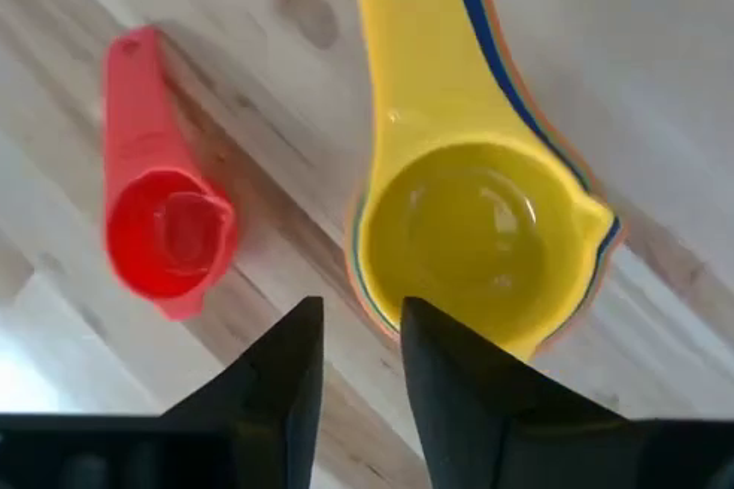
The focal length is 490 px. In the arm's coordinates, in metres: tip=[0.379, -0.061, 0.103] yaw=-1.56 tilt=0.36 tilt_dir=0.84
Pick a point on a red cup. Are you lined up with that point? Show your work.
Red cup: pixel (166, 233)
Spot straight below the gripper: (398, 275)
Gap right in the picture ~ -0.118 m
Gap up in the picture ~ 0.006 m
Picture right, in the arm's axes = (cos(yaw), sin(yaw)) = (cos(-1.56), sin(-1.56)) = (0.011, -1.000)
Picture up, in the arm's axes = (-sin(yaw), cos(yaw)) = (1.000, 0.011)
Move = gap right * picture right + gap up * picture up = -0.118 * (0.011, -1.000) + 0.006 * (1.000, 0.011) = (0.005, 0.118) m
Goal = tip + move = (0.379, -0.061) + (0.005, 0.118) = (0.384, 0.057) m
Distance to move = sqrt(0.005**2 + 0.118**2) = 0.118 m
Lined up (within 0.02 m)? 0.118 >= 0.02, so no
